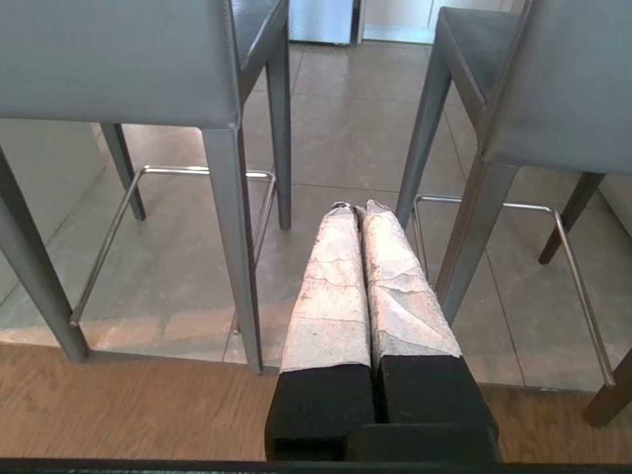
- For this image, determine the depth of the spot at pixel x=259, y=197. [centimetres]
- Roughly 121.5 centimetres.
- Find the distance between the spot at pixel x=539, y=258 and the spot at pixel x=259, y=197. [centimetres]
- It comes to 75.4 centimetres.
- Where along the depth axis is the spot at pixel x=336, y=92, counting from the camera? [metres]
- Looks like 1.694 metres.
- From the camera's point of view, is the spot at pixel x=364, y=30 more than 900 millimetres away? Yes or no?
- Yes.
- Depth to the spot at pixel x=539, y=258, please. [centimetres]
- Roughly 105.2 centimetres.
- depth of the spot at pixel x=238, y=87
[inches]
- Roughly 17.3 inches from the viewpoint.
